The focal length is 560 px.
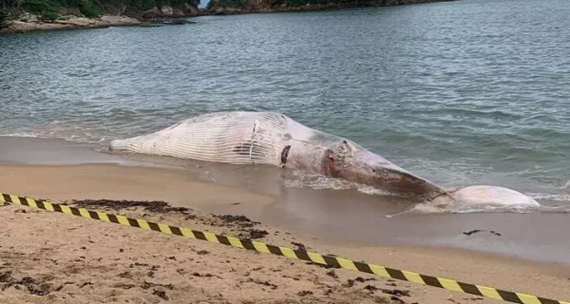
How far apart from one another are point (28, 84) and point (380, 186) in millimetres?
20757

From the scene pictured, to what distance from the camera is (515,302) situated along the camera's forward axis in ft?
13.1

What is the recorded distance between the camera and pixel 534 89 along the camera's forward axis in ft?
53.1

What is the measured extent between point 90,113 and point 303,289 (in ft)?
43.7

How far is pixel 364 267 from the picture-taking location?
4.78 meters

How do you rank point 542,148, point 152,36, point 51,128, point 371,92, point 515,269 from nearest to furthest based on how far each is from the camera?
point 515,269 → point 542,148 → point 51,128 → point 371,92 → point 152,36

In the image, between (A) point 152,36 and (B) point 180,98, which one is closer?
(B) point 180,98

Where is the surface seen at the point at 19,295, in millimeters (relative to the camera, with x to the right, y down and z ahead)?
(-2033, 1102, 4281)

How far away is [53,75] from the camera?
2767cm

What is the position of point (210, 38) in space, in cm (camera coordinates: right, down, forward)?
(-791, -1204, 5931)

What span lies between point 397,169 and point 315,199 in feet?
4.15

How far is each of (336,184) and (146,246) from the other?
3.58 meters

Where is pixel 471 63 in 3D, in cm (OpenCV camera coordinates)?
(766, -364, 2294)

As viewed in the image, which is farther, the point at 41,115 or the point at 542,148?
the point at 41,115

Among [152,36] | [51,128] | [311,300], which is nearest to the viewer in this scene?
[311,300]

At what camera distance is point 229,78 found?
24078mm

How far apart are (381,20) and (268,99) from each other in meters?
56.6

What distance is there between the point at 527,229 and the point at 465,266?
1448mm

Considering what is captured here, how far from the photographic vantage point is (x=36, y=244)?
18.7 feet

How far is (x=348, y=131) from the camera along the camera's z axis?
13062mm

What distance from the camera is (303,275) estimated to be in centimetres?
511

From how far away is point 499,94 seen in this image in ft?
52.1

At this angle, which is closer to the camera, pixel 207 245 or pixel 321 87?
pixel 207 245
